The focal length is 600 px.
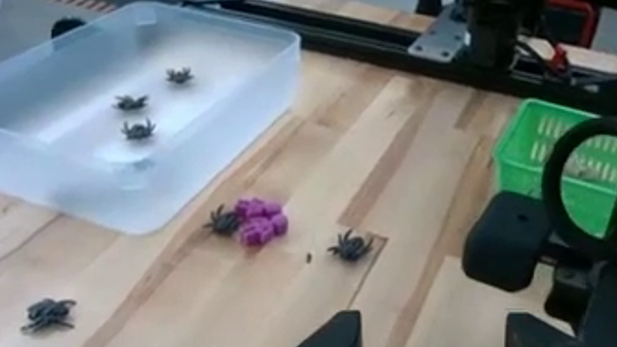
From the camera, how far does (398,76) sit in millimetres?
660

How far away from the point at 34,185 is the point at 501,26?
17.95 inches

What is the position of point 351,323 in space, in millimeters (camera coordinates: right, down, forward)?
(7, 25, 99)

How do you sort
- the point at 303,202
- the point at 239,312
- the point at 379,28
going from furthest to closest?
the point at 379,28 > the point at 303,202 > the point at 239,312

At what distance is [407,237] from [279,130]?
0.182 m

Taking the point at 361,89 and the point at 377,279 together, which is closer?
the point at 377,279

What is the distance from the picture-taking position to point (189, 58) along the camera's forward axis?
2.182ft

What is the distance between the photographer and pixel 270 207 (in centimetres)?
44.9

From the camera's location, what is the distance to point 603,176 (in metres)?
0.485

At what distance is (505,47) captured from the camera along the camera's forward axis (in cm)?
62.7

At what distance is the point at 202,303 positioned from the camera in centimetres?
38.3

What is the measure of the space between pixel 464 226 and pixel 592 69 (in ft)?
1.102

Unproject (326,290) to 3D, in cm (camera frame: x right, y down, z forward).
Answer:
(1.2, 7.7, 39.1)

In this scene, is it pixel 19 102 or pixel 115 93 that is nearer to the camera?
pixel 19 102

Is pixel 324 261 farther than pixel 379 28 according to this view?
No

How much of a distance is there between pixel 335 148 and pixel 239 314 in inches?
8.13

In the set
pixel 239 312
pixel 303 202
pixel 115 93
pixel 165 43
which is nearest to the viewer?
pixel 239 312

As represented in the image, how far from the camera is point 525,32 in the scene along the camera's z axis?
0.630 meters

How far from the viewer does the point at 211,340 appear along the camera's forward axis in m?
0.358

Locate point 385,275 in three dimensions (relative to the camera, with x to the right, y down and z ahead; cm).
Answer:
(5.3, 7.0, 40.2)

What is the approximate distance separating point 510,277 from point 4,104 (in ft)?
1.390

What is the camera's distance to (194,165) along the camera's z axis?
462mm

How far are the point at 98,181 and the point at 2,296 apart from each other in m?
0.092
